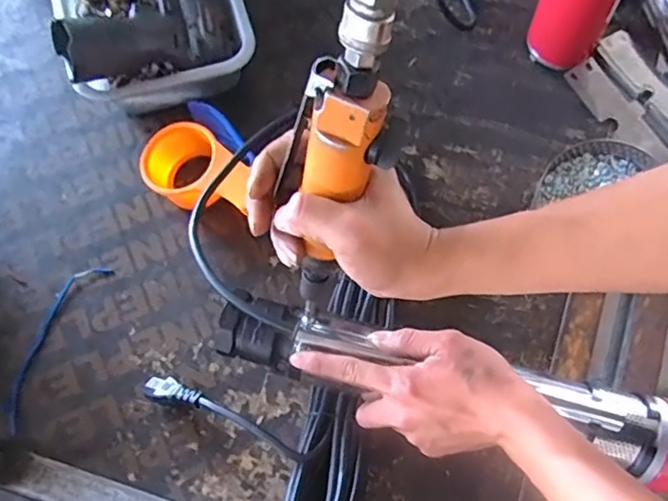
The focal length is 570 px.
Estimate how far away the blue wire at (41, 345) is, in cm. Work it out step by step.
Endpoints: (109, 268), (9, 432)
Physical size ≈ 18.3 cm
Size in the image = sqrt((109 - 9)^2 + (432 - 268)^2) = 192 px
Depth = focal length * physical size / size in the image = 570 * 18.3 / 192 = 54.3 cm
